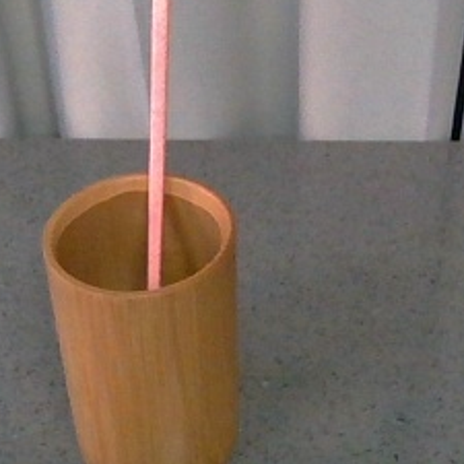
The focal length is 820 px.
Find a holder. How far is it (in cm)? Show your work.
Position in the image: (143, 361)
Edge pixels: (58, 336), (235, 333)
Apparent size = √((235 − 58)² + (336 − 333)²) = 177 px
Physical size ≈ 7.5 cm
Distance = focal length × physical size ÷ apparent size = 820 × 7.5 ÷ 177 = 34.7 cm
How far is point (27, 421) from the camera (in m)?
0.418
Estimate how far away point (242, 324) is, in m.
0.478
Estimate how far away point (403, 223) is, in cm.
55.7
